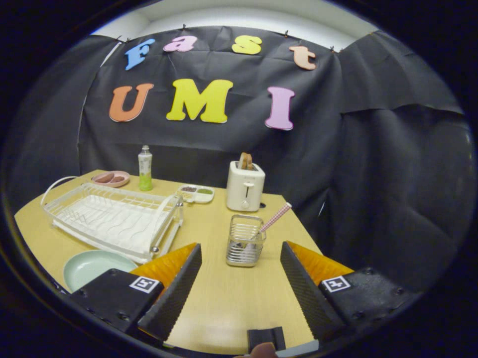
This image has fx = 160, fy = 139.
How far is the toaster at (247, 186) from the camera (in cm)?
56.7
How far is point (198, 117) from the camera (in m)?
0.779
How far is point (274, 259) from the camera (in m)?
0.343
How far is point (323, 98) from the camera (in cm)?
79.1
